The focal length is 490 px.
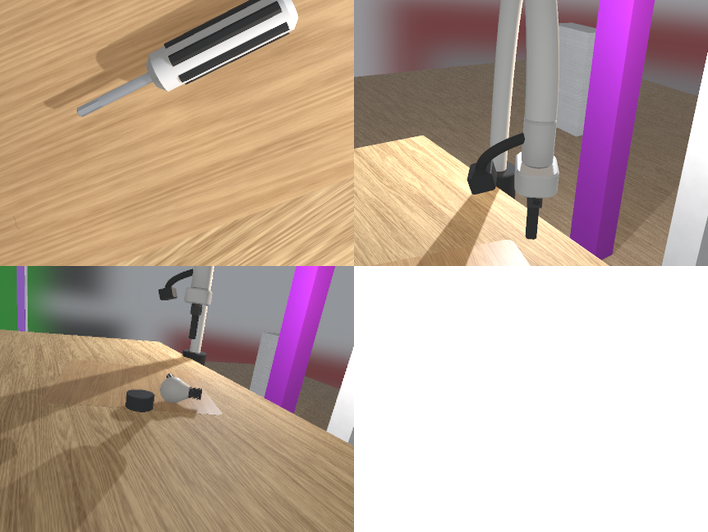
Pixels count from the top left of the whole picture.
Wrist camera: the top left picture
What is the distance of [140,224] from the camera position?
22.4cm

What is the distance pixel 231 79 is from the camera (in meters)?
0.200

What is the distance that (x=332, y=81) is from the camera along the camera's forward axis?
0.198 metres

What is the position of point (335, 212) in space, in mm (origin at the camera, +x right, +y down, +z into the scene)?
(71, 36, 218)

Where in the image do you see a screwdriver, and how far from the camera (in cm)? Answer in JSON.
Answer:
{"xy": [211, 46], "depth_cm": 17.8}

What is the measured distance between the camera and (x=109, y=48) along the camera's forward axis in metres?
0.198

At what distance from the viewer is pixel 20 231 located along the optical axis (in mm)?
228

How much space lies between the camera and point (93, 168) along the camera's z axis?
0.216 metres

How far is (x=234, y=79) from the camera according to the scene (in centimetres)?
20.0

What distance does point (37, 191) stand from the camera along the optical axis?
0.221 meters
